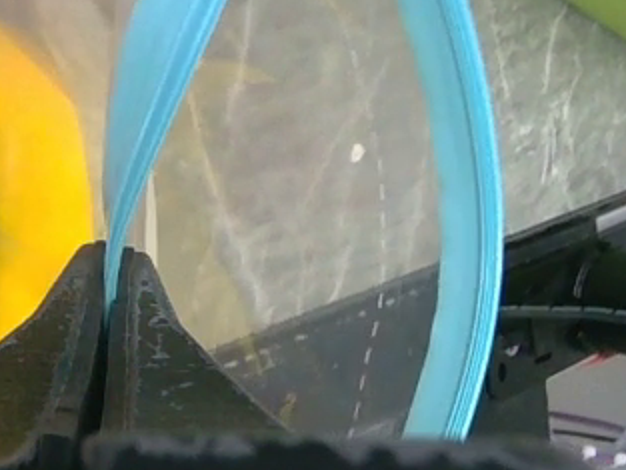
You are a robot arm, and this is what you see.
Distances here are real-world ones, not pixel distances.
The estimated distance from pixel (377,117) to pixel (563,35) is 14.6 cm.
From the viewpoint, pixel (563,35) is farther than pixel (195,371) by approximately 45.8 cm.
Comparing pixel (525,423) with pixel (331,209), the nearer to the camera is pixel (331,209).
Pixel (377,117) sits 48.2 cm from the camera.
